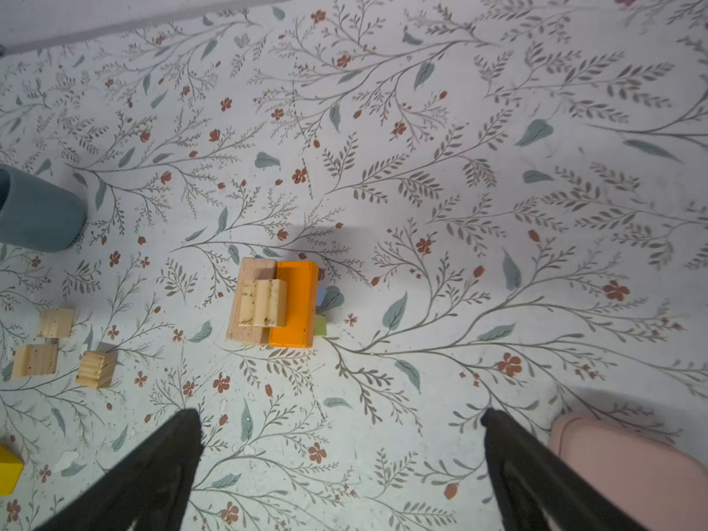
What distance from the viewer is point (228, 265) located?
0.298 metres

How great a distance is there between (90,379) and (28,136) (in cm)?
38.8

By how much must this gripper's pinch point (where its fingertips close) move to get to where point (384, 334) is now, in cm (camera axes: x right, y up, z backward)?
(2.9, -0.5, -15.5)

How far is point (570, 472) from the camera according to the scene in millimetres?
71

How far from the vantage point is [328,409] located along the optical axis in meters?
0.248

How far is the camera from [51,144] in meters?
0.404

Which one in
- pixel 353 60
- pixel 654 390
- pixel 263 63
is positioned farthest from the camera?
pixel 263 63

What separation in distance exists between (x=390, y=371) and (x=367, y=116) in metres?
0.231

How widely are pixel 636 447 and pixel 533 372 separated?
6.0cm

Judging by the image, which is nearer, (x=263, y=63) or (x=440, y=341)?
(x=440, y=341)

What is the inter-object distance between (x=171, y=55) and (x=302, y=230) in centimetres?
32.4

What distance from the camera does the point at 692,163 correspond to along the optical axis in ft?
0.753

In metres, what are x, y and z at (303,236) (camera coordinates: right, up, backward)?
(-0.049, 0.027, -0.286)

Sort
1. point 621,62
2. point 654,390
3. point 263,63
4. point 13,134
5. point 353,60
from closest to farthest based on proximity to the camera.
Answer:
point 654,390 → point 621,62 → point 353,60 → point 263,63 → point 13,134

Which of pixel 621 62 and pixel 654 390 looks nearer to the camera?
pixel 654 390

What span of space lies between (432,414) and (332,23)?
1.293ft

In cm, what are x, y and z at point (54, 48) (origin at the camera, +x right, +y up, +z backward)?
(-48.9, 33.3, -45.8)

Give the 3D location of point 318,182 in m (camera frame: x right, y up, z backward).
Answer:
(-0.036, 0.079, -0.296)

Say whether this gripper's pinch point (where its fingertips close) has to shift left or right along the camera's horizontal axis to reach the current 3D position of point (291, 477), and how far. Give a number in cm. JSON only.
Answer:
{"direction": "left", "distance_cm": 4.6}

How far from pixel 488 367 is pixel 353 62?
31.1 cm

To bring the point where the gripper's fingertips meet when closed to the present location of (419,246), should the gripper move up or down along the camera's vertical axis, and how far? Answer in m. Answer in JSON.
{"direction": "up", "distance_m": 0.064}

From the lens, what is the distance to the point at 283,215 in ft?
0.971

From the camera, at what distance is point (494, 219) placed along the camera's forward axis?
252mm

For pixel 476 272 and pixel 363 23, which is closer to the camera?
pixel 476 272

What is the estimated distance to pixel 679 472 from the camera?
0.561 ft

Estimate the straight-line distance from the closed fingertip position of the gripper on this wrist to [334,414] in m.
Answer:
0.165

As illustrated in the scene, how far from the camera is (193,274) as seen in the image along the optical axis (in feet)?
1.001
